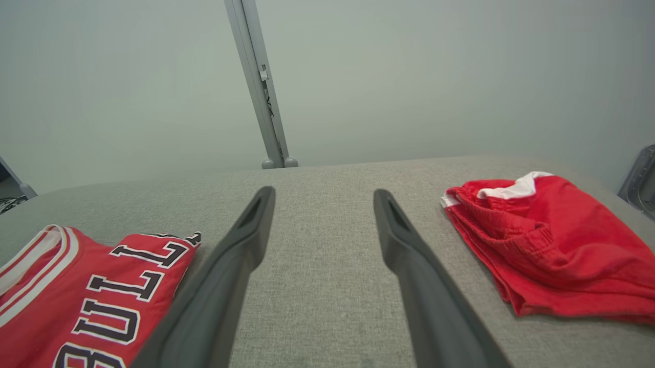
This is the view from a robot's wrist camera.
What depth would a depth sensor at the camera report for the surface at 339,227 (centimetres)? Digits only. 28.6
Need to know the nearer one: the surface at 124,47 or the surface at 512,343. surface at 512,343
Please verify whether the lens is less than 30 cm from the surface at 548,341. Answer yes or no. Yes.
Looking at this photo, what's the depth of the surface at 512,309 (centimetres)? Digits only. 19.0
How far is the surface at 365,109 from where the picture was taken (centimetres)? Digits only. 64.2
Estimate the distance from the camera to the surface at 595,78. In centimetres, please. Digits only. 54.2
